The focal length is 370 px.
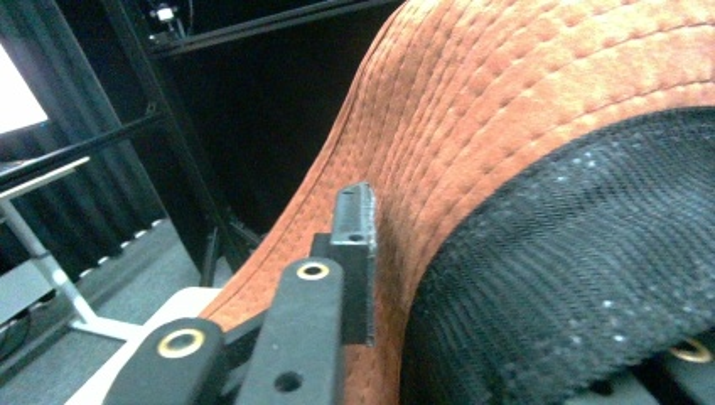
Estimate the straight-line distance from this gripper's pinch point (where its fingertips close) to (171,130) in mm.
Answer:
1373

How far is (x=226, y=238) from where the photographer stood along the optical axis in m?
1.513

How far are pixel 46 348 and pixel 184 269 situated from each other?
0.601 meters

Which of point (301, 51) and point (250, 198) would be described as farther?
point (250, 198)

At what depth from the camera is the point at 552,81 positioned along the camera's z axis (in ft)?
0.284

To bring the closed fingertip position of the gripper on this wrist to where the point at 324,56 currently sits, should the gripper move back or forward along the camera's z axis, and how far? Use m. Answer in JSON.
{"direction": "forward", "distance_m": 1.051}

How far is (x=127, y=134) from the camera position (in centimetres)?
119.7

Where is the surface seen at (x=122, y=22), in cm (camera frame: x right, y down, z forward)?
(-71.9, -55.0, 110.8)

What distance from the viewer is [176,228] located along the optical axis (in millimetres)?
1412

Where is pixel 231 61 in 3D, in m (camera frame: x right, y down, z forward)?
(-0.433, -0.486, 1.255)

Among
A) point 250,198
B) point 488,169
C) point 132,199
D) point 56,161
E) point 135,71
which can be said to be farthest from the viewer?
point 132,199

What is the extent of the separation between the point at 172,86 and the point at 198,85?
0.301 feet

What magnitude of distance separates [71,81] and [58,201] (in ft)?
2.020

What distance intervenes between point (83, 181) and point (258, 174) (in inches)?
47.29

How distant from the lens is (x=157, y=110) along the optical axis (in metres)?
1.250

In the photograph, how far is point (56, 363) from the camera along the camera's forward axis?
142.5 cm

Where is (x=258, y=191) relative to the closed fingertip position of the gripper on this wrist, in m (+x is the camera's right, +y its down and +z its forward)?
(-0.426, -0.056, 1.432)

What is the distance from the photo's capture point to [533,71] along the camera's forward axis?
0.086 meters

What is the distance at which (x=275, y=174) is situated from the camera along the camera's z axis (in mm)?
1481

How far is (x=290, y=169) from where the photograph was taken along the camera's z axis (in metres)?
1.450

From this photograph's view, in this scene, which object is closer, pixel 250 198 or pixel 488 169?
pixel 488 169

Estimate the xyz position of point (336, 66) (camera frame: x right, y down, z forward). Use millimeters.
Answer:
(-68, -437, 1173)

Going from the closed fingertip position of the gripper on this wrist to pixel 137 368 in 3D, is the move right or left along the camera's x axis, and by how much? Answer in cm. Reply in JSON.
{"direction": "left", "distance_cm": 4.3}

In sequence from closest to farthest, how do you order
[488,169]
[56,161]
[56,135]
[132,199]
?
[488,169]
[56,161]
[56,135]
[132,199]

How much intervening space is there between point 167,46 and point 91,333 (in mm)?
1238

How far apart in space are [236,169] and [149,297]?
75.3cm

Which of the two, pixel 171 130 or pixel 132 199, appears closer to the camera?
pixel 171 130
